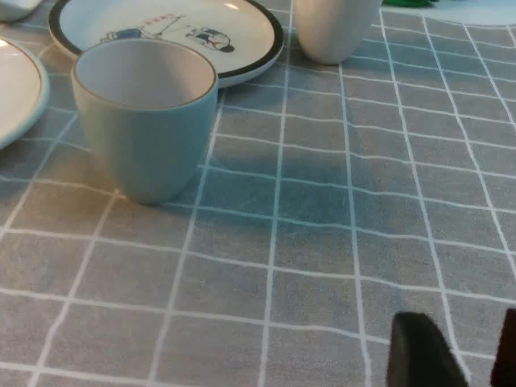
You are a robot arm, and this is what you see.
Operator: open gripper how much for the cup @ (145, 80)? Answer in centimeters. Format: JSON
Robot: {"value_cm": 6.7}
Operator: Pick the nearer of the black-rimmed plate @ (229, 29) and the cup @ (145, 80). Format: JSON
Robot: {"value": "cup"}
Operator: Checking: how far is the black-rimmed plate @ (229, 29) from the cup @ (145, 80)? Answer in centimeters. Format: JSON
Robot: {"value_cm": 20.2}
